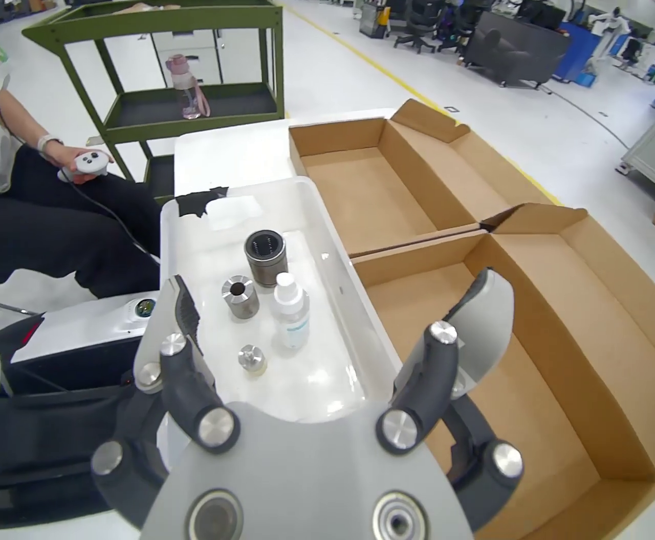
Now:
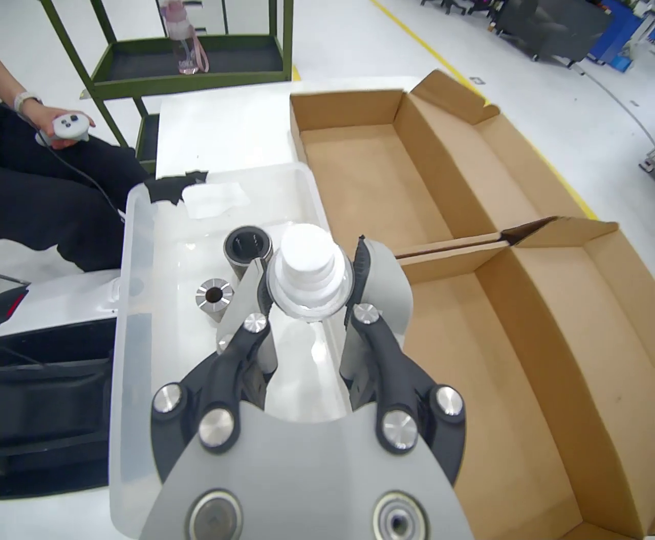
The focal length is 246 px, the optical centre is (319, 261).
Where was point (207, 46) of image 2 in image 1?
[207, 94]
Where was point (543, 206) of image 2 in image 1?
[514, 201]
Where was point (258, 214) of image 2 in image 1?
[269, 222]
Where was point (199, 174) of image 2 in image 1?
[221, 189]
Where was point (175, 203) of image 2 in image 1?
[199, 216]
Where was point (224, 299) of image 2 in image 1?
[244, 295]
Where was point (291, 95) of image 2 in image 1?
[290, 127]
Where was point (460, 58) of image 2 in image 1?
[434, 90]
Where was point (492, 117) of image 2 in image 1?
[464, 135]
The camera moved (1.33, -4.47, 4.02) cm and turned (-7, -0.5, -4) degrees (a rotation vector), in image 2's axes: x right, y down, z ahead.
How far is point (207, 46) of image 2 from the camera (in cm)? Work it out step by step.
Same point in image 1: (207, 94)
Lens distortion: too large to triangulate
Estimated depth ≈ 94.6 cm
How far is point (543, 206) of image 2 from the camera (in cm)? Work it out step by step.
Same point in image 1: (514, 201)
Lens distortion: too large to triangulate
Estimated depth ≈ 40.8 cm
